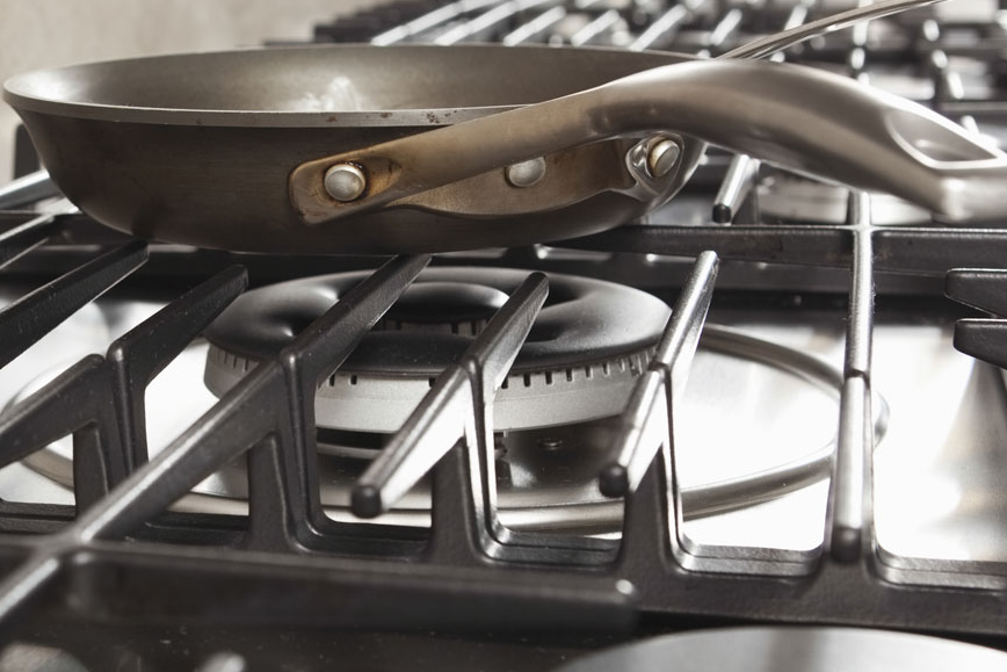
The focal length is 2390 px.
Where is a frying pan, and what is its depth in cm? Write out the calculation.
Position in the image: (475, 143)
Edge pixels: (38, 143), (1000, 152)
Apparent span = √((1000 − 38)² + (152 − 143)²) = 962 px
Actual span ≈ 29.4 cm
Depth = focal length × actual span / apparent span = 2390 × 29.4 / 962 = 73.0 cm
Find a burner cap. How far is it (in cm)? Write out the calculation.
Position in the image: (435, 339)
Edge pixels: (212, 344), (653, 344)
Apparent span = 653 − 212 = 441 px
Actual span ≈ 14.4 cm
Depth = focal length × actual span / apparent span = 2390 × 14.4 / 441 = 78.0 cm
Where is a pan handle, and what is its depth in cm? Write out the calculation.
Position in the image: (709, 114)
Edge pixels: (295, 174), (1002, 154)
Apparent span = √((1002 − 295)² + (174 − 154)²) = 707 px
Actual span ≈ 18.2 cm
Depth = focal length × actual span / apparent span = 2390 × 18.2 / 707 = 61.5 cm
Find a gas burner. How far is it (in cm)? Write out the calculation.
Position in the image: (557, 463)
Edge pixels: (29, 456), (878, 436)
Apparent span = √((878 − 29)² + (456 − 436)²) = 849 px
Actual span ≈ 27.3 cm
Depth = focal length × actual span / apparent span = 2390 × 27.3 / 849 = 76.9 cm
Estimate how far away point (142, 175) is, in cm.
76.0
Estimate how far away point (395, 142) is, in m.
0.706
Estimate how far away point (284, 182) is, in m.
0.732
